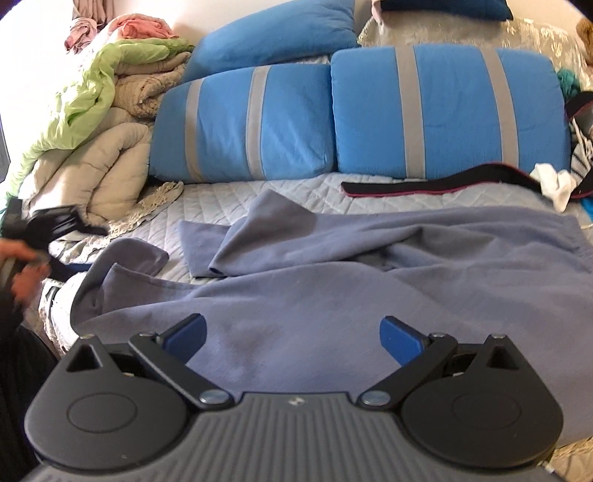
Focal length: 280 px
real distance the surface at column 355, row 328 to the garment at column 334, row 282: 0.05 m
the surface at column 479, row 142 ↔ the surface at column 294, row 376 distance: 0.55 m
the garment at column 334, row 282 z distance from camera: 0.26 m
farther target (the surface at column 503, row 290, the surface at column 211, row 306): the surface at column 211, row 306
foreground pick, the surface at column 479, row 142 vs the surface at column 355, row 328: the surface at column 355, row 328
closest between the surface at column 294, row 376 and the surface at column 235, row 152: the surface at column 294, row 376
